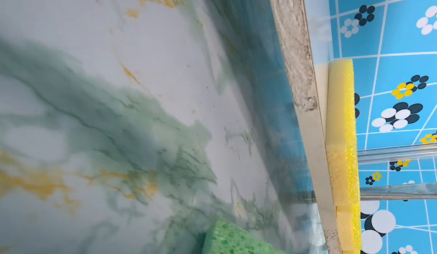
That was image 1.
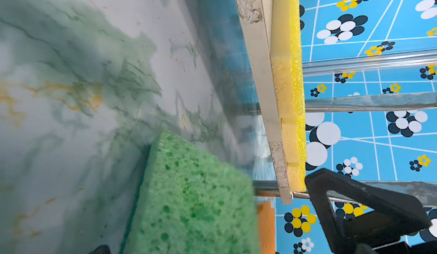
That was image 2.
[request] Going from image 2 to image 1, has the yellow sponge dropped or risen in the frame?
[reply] dropped
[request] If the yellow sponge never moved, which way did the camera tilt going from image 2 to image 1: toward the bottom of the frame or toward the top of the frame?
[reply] toward the top of the frame
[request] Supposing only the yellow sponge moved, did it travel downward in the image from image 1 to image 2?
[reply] no
